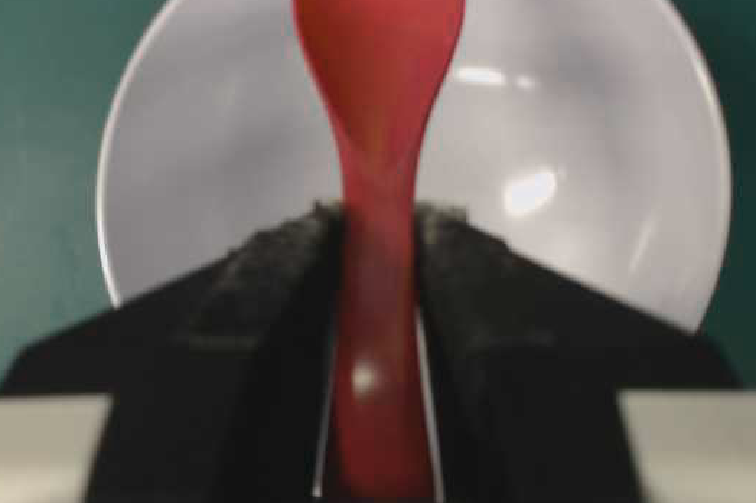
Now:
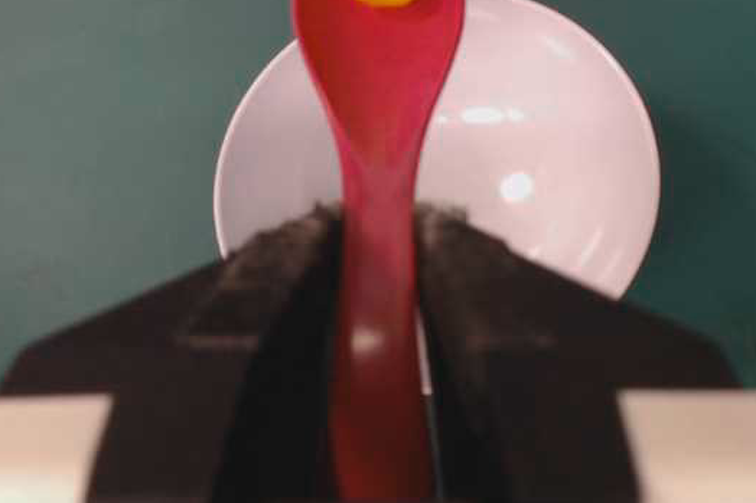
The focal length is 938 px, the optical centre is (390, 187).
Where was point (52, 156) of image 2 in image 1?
out of view
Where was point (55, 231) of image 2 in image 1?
out of view
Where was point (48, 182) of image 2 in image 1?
out of view
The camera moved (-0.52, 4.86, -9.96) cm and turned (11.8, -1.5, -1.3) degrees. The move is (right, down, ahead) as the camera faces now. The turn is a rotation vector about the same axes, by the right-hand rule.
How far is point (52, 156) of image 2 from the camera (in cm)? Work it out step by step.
Match in image 1: out of view, so can't triangulate
Depth by eye ≈ 42.5 cm
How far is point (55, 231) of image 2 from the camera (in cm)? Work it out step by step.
Match in image 1: out of view, so can't triangulate
Depth by eye ≈ 40.9 cm
